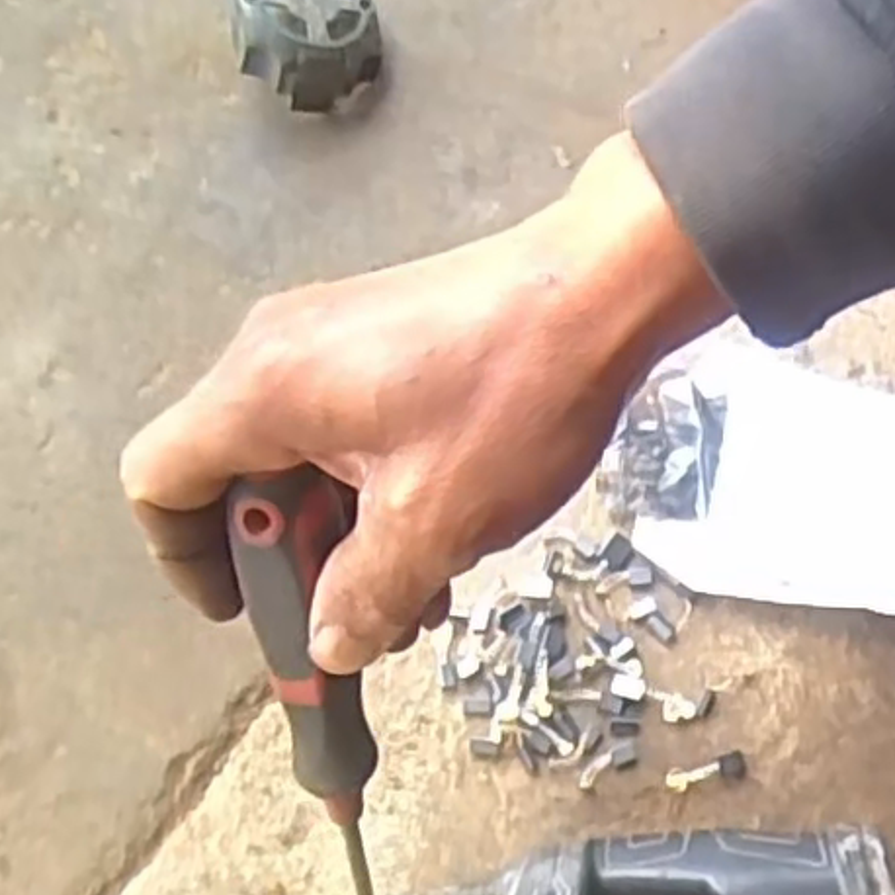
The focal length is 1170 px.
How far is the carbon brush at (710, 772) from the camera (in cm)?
58.3
